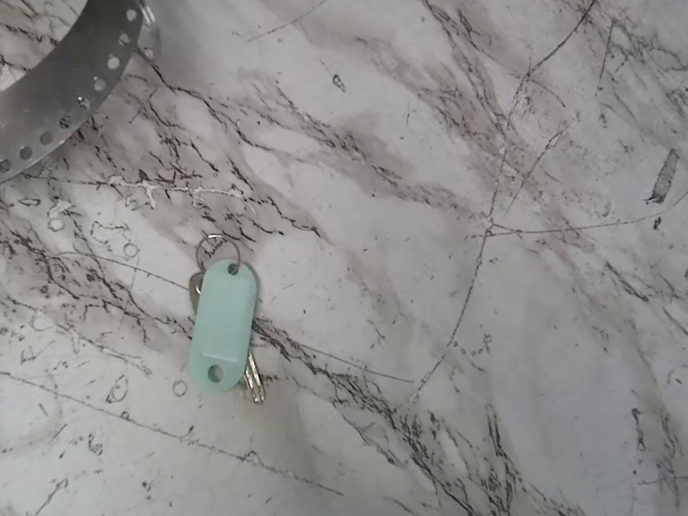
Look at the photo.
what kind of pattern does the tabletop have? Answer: grey and white marble veining
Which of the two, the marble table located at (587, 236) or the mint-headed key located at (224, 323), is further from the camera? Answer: marble table
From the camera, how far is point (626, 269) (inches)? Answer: 11.8
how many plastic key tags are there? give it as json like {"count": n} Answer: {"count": 1}
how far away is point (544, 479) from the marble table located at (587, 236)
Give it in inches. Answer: 4.8
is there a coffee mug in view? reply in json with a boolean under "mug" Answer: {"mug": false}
